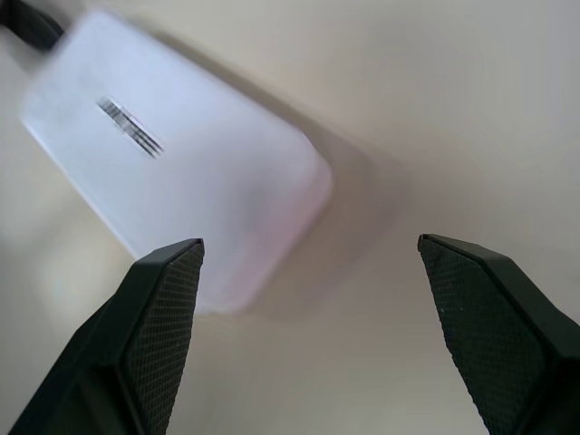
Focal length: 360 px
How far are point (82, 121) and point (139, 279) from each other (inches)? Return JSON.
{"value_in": 5.9}
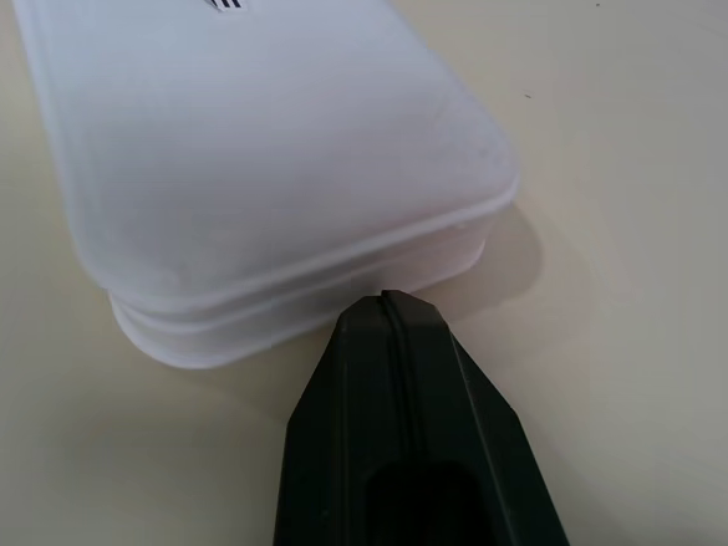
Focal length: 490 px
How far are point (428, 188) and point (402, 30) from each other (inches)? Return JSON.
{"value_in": 1.9}
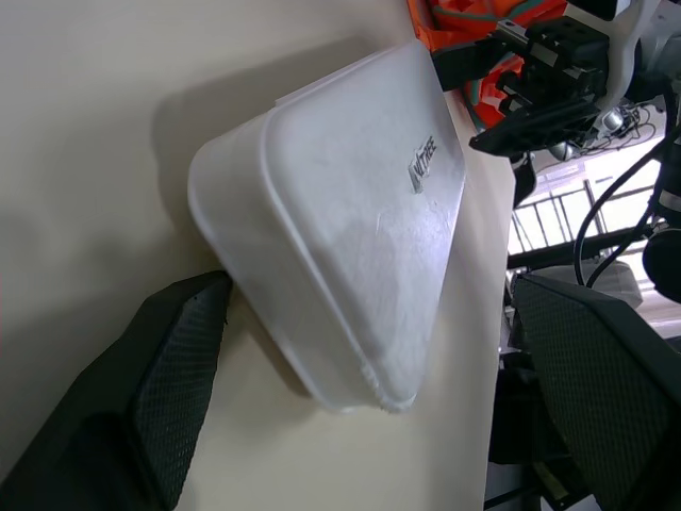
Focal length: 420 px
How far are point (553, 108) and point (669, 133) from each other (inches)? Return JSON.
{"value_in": 4.0}
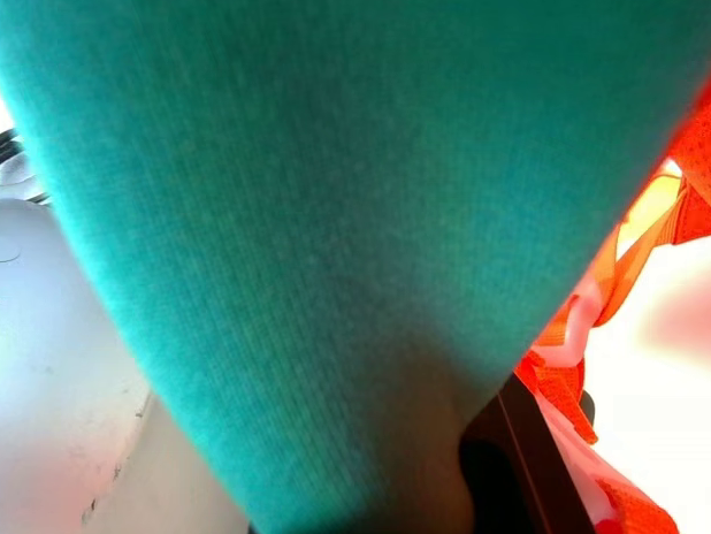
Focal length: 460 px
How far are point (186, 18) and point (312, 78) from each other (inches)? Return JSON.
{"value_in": 0.5}
